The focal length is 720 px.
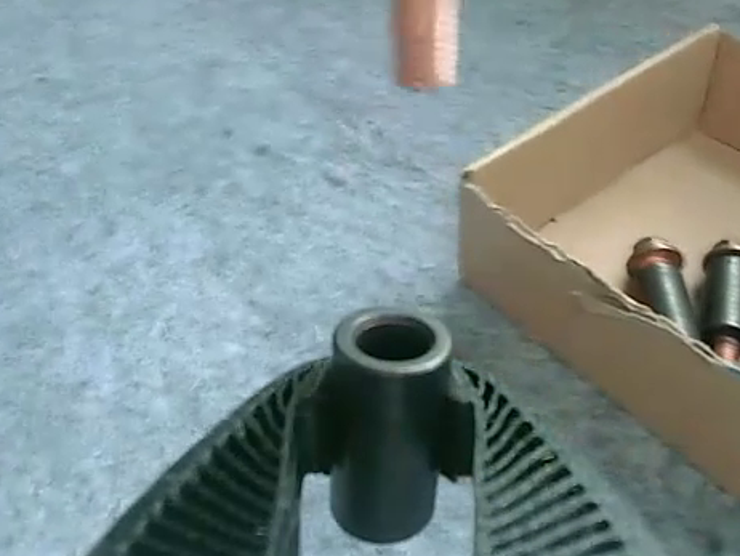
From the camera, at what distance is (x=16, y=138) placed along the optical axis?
34.7cm

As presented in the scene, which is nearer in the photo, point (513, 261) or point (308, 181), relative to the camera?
point (513, 261)

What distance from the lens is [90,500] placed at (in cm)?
22.1

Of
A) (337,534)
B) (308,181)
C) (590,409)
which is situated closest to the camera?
(337,534)

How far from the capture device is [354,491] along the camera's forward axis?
0.12 metres

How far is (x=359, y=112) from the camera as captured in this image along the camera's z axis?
0.35 m

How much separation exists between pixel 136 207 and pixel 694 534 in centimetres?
24.0

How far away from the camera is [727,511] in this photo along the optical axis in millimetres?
205

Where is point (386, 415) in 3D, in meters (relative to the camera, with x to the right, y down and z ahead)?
(0.003, 0.021, 0.110)

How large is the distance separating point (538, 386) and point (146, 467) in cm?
12.4

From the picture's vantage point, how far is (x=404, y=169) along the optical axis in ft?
1.05

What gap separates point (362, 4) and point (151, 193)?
0.20 metres

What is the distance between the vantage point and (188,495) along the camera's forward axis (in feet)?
0.30

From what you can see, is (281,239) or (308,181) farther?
(308,181)

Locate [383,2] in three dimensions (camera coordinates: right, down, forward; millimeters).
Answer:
(8, -167, 431)

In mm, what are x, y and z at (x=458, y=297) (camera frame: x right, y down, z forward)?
(33, 7, 267)

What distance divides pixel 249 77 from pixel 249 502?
318 mm

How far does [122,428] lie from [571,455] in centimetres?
17.5

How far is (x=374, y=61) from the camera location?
1.260 feet

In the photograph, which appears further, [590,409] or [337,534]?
[590,409]

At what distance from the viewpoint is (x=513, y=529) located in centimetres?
8.7

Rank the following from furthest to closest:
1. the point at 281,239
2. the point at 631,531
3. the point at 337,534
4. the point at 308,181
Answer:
the point at 308,181 > the point at 281,239 > the point at 337,534 > the point at 631,531

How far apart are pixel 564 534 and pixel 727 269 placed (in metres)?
0.19
